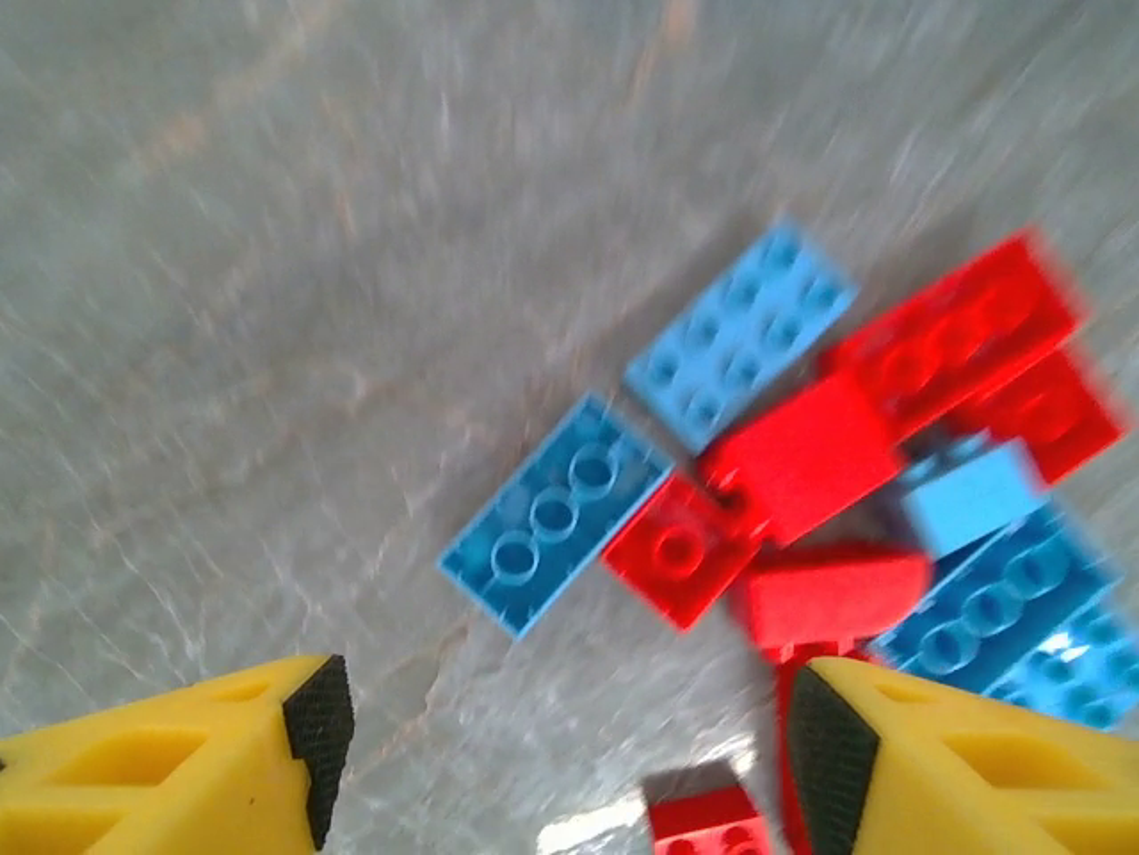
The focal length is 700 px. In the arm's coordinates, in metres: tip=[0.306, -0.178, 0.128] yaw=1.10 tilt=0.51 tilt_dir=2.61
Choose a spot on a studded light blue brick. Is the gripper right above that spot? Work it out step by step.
Studded light blue brick: pixel (769, 307)
Going straight down, the gripper lands at: (561, 576)
Gap right in the picture ≈ 0.061 m
Gap up in the picture ≈ 0.075 m
Picture right, in the arm's axes = (cos(yaw), sin(yaw)) = (cos(1.10), sin(1.10)) = (0.454, 0.891)
Picture up, in the arm's axes = (-sin(yaw), cos(yaw)) = (-0.891, 0.454)
Move = gap right · picture right + gap up · picture up = 0.061 · (0.454, 0.891) + 0.075 · (-0.891, 0.454) = (-0.039, 0.088) m
Target = tip + move = (0.306, -0.178) + (-0.039, 0.088) = (0.267, -0.090) m
Distance to move = √((-0.039)² + 0.088²) = 0.096 m
Lined up (within 0.02 m)? 0.096 ≥ 0.02, so no
